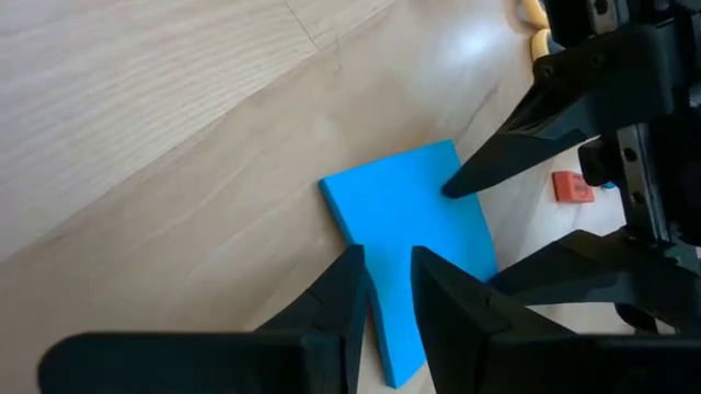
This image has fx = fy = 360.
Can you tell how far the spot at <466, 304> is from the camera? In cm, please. I'd estimate 6.7 centimeters.
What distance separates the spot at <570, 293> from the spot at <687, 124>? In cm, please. My estimate is 7.7 centimeters.
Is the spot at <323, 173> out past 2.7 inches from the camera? Yep
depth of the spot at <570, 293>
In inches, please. I'd estimate 5.5 inches.
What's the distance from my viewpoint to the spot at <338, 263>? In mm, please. 89 millimeters from the camera.
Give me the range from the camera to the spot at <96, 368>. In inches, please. Approximately 1.4 inches.
